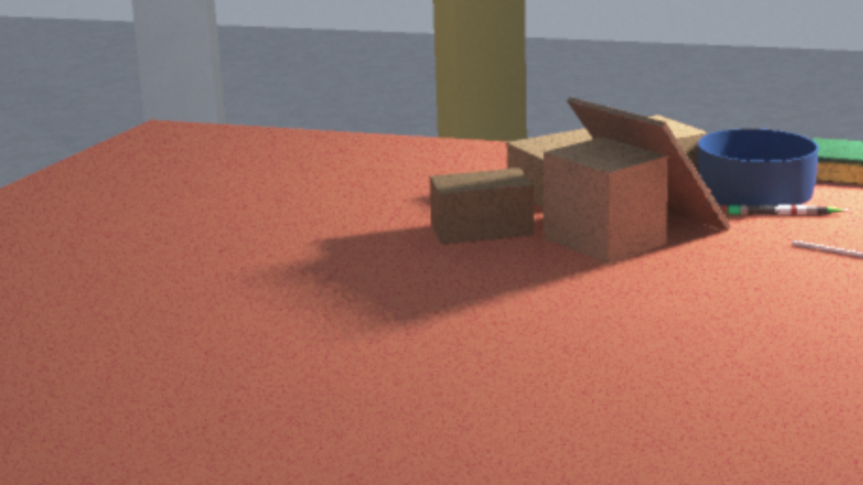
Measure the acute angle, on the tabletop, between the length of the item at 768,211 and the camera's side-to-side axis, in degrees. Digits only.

7

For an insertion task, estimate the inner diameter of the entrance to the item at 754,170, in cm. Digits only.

11.4

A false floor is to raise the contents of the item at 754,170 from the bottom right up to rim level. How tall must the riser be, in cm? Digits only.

4.7

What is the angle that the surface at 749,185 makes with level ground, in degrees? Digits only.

88

